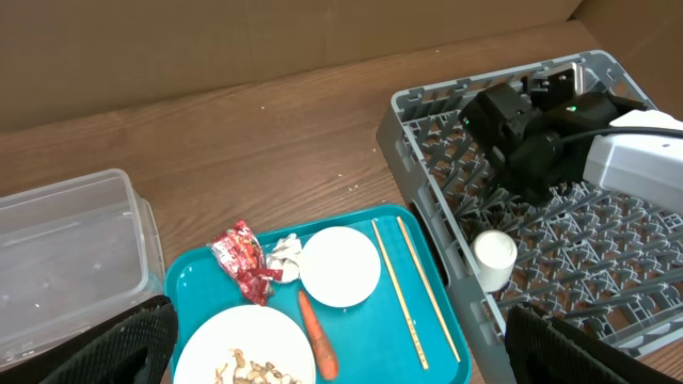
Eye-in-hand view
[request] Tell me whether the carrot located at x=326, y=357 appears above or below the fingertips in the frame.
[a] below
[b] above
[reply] a
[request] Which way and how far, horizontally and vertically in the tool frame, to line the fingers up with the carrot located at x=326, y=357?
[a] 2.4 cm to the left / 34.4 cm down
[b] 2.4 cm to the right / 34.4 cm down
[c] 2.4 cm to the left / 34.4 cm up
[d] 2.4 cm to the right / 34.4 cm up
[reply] a
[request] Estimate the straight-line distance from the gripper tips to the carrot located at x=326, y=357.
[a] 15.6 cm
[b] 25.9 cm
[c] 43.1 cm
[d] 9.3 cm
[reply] c
